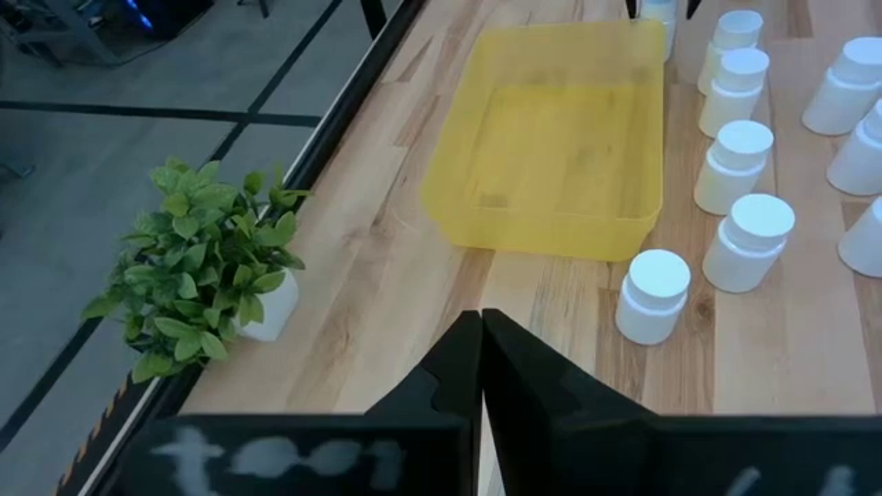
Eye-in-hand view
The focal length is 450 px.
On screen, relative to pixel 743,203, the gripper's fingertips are lower.
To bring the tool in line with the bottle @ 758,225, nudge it right.
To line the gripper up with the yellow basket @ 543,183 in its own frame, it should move 8.4 cm right and 3.0 cm down.
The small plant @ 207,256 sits 27.7 cm from the gripper's fingertips.
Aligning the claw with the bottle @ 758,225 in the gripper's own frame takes 19.0 cm right and 2.5 cm down.
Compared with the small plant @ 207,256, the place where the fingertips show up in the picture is lower.
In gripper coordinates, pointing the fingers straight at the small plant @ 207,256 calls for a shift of 18.1 cm left and 5.7 cm down.
